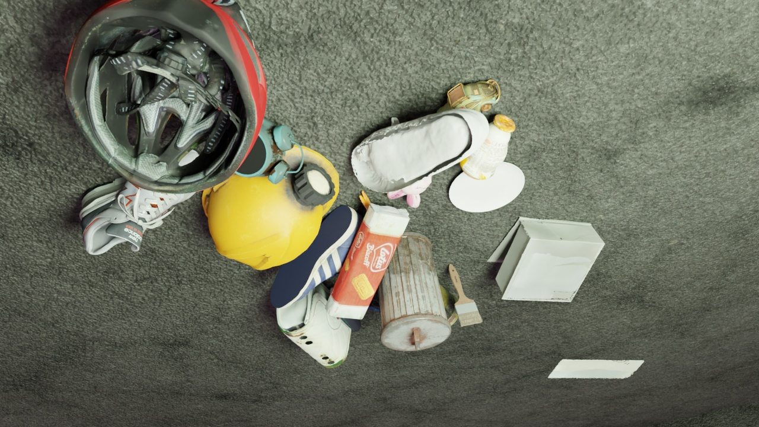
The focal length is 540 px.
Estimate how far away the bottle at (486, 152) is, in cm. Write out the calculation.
Opposite edges: (512, 119), (470, 176)
Physical size parallel to the image plane ≈ 11.1 cm
Apparent size = sqrt((512 - 470)^2 + (176 - 119)^2) = 71 px
Depth = focal length * physical size / apparent size = 540 * 11.1 / 71 = 84.4 cm
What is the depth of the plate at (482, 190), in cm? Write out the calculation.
Opposite edges: (449, 198), (525, 178)
Physical size parallel to the image plane ≈ 14.0 cm
Apparent size = sqrt((525 - 449)^2 + (198 - 178)^2) = 79 px
Depth = focal length * physical size / apparent size = 540 * 14.0 / 79 = 95.7 cm
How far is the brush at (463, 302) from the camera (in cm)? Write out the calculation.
Opposite edges: (450, 264), (472, 324)
Physical size parallel to the image plane ≈ 13.4 cm
Apparent size = sqrt((472 - 450)^2 + (324 - 264)^2) = 64 px
Depth = focal length * physical size / apparent size = 540 * 13.4 / 64 = 113.1 cm
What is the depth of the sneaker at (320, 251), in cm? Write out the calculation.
Opposite edges: (357, 214), (273, 306)
Physical size parallel to the image plane ≈ 23.5 cm
Apparent size = sqrt((357 - 273)^2 + (306 - 214)^2) = 125 px
Depth = focal length * physical size / apparent size = 540 * 23.5 / 125 = 101.5 cm
